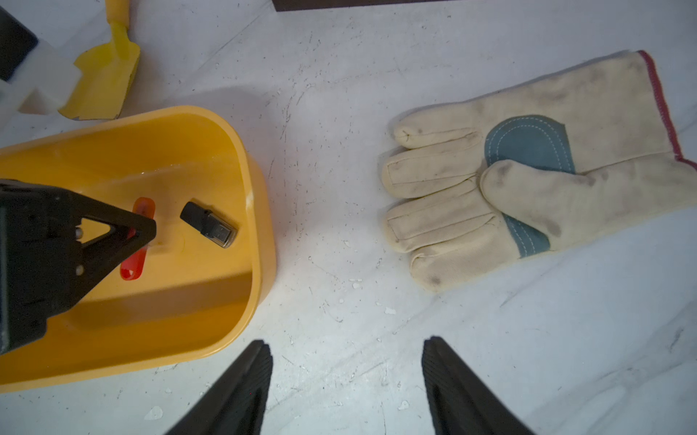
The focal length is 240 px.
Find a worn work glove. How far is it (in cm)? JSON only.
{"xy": [543, 165], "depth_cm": 21.0}
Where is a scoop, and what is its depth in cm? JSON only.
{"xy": [107, 64], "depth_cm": 25.6}
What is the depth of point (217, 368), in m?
0.226
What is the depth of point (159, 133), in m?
0.199
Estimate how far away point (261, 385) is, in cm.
8.8
